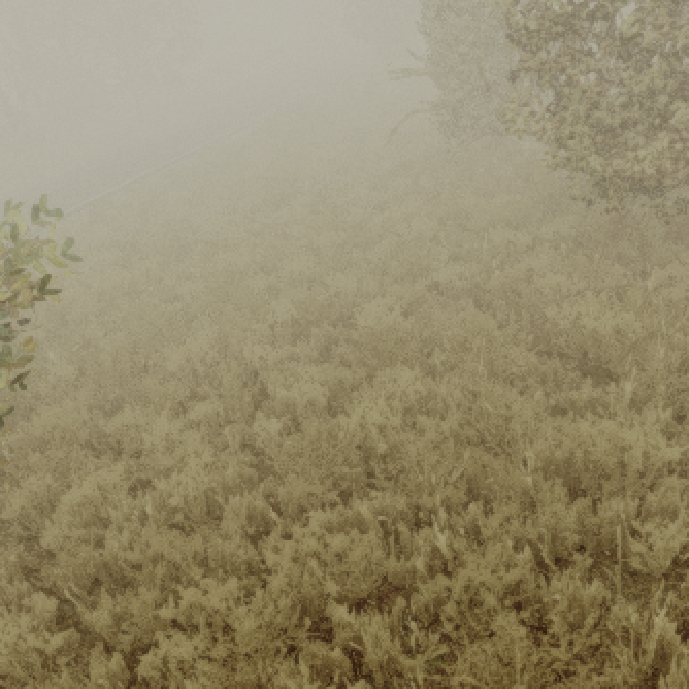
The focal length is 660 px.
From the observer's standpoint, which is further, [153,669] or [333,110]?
[333,110]

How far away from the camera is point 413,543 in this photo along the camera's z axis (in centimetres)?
463

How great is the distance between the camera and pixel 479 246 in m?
9.32

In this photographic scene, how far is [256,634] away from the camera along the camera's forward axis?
3666mm

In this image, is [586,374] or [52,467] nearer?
[52,467]

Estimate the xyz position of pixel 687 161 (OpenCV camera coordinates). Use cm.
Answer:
(338, -178, 755)

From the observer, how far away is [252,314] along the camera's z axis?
8578 millimetres

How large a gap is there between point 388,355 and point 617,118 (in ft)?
10.9

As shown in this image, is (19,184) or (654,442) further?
(19,184)

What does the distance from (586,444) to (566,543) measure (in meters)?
0.78

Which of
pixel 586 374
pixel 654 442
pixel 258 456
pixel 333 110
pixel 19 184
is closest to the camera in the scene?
pixel 654 442

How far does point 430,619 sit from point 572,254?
6036 millimetres

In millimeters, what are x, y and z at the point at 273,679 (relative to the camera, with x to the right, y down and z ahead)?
(-400, 1884, 3504)

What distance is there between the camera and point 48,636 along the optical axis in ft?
12.9

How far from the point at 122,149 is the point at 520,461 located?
95.0ft

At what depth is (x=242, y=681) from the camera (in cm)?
364

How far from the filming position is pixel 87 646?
14.3ft

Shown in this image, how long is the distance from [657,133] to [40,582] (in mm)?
7770

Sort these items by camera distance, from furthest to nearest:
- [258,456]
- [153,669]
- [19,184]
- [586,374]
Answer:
[19,184] > [586,374] > [258,456] > [153,669]

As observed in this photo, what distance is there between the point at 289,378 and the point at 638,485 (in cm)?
343

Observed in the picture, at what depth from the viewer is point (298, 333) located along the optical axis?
8107mm
